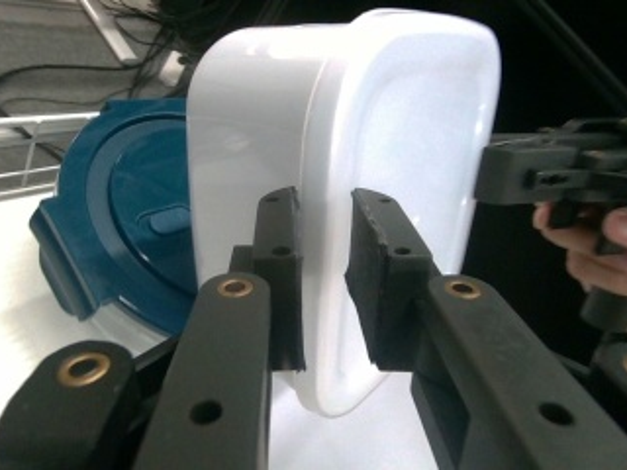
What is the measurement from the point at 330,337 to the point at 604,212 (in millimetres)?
180

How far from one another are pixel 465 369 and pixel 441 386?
1.7cm

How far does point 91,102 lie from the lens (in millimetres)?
1316

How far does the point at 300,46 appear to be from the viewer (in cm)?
12.7

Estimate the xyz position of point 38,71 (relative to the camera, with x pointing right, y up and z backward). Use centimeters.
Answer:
(-84.6, 50.3, -126.4)

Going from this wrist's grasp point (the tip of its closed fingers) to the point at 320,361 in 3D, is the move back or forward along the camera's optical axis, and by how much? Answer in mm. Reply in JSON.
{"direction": "forward", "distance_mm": 20}

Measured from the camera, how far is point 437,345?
0.231 feet

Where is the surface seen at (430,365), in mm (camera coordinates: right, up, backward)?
(21, -24, -79)

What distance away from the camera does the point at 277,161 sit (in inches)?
4.93

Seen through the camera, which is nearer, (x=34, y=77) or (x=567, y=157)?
(x=567, y=157)

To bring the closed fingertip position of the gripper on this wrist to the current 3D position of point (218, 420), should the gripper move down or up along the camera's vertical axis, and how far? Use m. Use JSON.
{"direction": "down", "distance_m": 0.020}

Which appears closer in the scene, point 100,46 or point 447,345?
point 447,345

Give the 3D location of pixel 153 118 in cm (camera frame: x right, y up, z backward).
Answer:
(-8.4, 6.2, -22.1)

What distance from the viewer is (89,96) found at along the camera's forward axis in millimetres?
1327

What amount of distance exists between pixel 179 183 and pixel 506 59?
1.120m

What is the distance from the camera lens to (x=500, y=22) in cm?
106.9

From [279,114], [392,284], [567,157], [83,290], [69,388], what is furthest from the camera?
[567,157]

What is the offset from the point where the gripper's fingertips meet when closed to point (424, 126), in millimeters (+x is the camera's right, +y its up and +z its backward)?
(38, 44, -55)

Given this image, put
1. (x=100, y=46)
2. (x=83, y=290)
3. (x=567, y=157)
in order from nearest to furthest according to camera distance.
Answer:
(x=83, y=290) < (x=567, y=157) < (x=100, y=46)

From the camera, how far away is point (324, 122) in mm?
111

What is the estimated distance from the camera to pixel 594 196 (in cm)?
18.9

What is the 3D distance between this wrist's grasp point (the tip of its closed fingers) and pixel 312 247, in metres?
0.012

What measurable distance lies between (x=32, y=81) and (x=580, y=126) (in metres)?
1.459

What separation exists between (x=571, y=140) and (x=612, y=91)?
0.967m

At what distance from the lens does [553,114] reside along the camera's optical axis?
106.2 cm

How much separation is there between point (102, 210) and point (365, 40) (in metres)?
0.124
